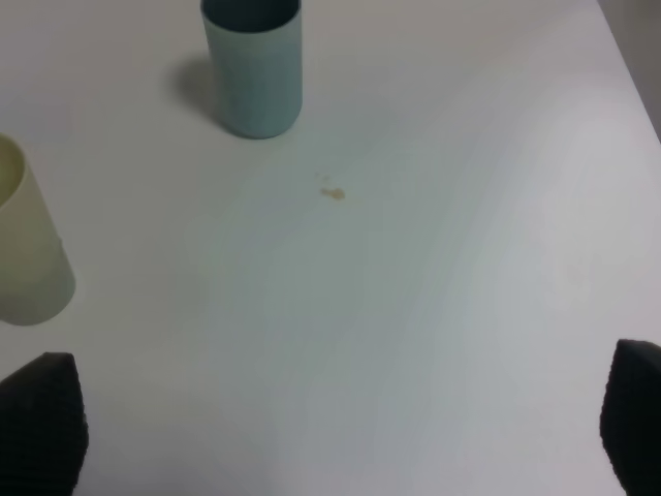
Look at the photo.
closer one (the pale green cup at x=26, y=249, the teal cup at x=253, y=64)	the pale green cup
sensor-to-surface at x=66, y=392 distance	11.1 centimetres
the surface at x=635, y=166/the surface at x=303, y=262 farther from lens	the surface at x=635, y=166
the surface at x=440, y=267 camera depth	42.7 centimetres
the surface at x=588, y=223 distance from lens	45.7 centimetres
